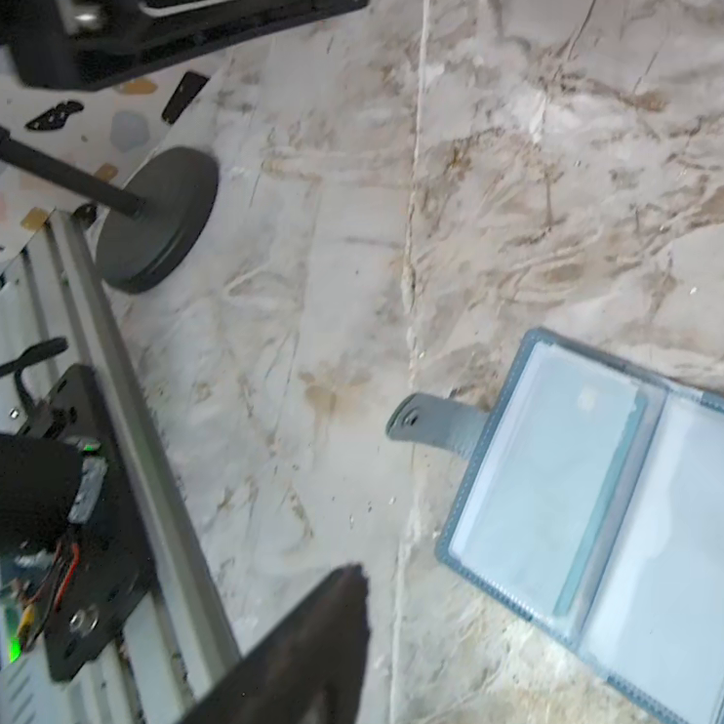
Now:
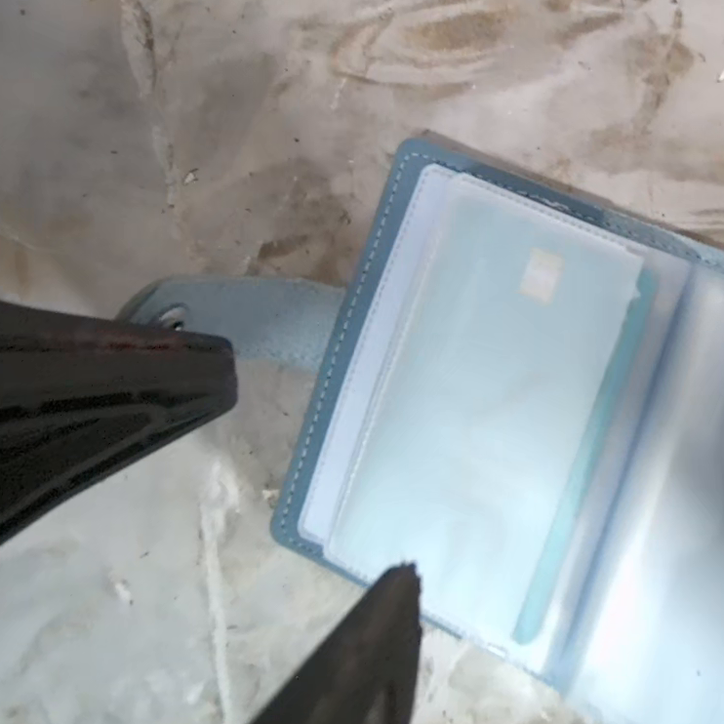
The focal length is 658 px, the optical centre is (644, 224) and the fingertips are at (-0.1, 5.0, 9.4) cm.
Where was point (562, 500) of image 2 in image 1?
[587, 529]
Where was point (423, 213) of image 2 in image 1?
[532, 368]
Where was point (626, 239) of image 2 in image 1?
[632, 378]
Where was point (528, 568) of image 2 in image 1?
[565, 570]
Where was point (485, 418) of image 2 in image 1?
[551, 480]
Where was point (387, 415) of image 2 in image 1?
[502, 480]
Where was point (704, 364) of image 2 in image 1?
[667, 447]
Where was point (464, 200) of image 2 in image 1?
[553, 360]
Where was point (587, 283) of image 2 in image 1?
[610, 402]
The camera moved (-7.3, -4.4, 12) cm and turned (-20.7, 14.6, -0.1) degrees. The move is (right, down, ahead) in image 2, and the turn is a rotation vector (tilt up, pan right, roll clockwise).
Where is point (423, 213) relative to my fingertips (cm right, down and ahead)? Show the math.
In image 1: (532, 368)
Lens distortion: small, but non-square pixels can throw off triangulation
Estimated depth ≈ 16.6 cm
Right of the camera = (x - centre x) * depth / focal length = (423 - 644) * 16.6 / 658 = -5.6 cm
Down from the camera = (y - centre y) * depth / focal length = (213 - 224) * 16.6 / 658 = -0.3 cm
Offset = (right, down, depth) - fingertips = (-5.6, -0.3, 16.6) - (-0.1, 5.0, 9.4) = (-5.5, -5.3, 7.2) cm
Is that point where the fingertips would close? no
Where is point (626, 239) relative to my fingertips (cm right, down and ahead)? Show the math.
In image 1: (632, 378)
Lens distortion: small
Without the rotation = (632, 378) rotated by (20.7, -14.6, 0.1) degrees = (460, 137)
Parallax in x = 460 - 626 = -166 px
Pixels from centre = 460 - 644 = -184 px
Depth = (focal length * move right - pixels from centre * move ahead) / parallax = (658 * (-7.3) - (-184) * 12) / (-166) = (-4803.4 - (-2208)) / (-166) = -2595.4 / (-166) = 15.6 cm
Right of the camera = (x - centre x) * depth / focal length = (626 - 644) * 15.6 / 658 = -0.4 cm
Down from the camera = (y - centre y) * depth / focal length = (239 - 224) * 15.6 / 658 = 0.4 cm
Offset = (right, down, depth) - fingertips = (-0.4, 0.4, 15.6) - (-0.1, 5.0, 9.4) = (-0.3, -4.6, 6.2) cm
Is that point where the fingertips would close? no
